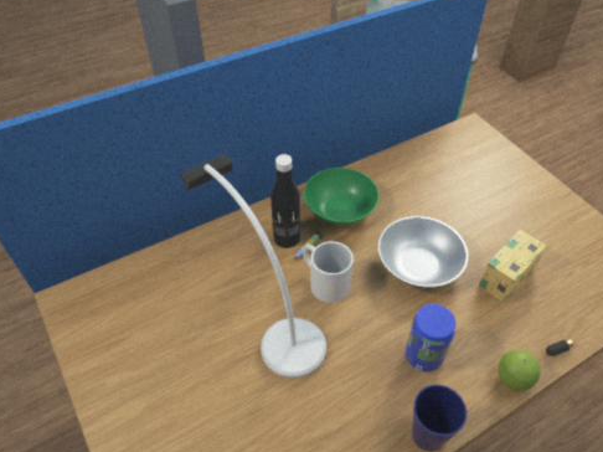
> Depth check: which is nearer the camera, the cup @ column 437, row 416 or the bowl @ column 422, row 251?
The cup, by the look of it.
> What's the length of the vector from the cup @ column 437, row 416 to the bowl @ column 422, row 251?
37.9 centimeters or so.
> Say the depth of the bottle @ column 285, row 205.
Maybe 110.3 centimeters.
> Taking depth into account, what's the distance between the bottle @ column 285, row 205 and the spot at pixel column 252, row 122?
Somewhere around 23.4 centimeters.
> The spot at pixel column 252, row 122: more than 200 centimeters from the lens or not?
no
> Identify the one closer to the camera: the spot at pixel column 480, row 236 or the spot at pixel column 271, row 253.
The spot at pixel column 271, row 253 is closer to the camera.
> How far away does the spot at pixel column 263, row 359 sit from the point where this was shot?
It's 101.8 centimeters away.
